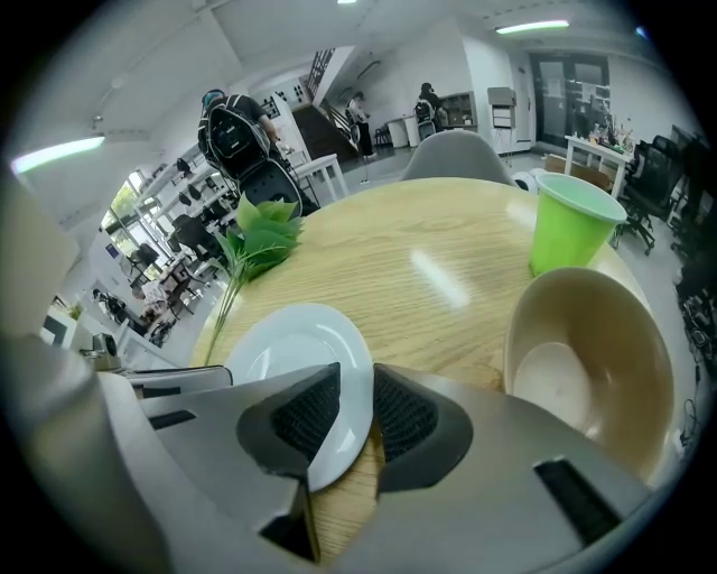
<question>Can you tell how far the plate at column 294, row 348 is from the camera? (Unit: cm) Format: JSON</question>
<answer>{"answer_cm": 13.0}</answer>
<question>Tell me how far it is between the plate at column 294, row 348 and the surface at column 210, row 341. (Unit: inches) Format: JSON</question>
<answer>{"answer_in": 6.5}</answer>
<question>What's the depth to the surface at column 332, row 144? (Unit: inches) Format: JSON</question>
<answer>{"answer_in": 157.1}</answer>
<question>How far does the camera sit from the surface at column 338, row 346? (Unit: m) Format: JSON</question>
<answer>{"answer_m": 0.120}</answer>
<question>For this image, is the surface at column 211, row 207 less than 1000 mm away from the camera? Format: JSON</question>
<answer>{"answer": false}</answer>
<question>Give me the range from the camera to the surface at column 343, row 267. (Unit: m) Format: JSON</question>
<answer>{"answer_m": 0.200}</answer>
